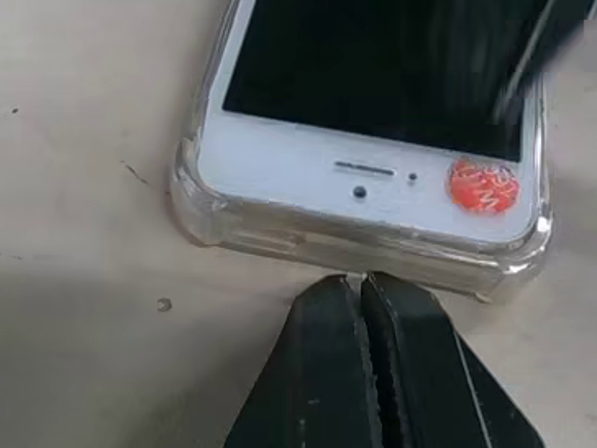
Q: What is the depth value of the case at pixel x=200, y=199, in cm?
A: 10.0 centimeters
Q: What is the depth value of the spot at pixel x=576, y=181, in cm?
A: 11.8 centimeters
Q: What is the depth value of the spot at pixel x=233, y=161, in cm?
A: 10.2 centimeters
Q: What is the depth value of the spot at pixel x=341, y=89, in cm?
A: 11.2 centimeters
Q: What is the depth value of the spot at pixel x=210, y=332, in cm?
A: 9.8 centimeters
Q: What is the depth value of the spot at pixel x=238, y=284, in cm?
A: 10.3 centimeters
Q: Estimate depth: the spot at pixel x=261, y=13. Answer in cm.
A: 11.8 centimeters
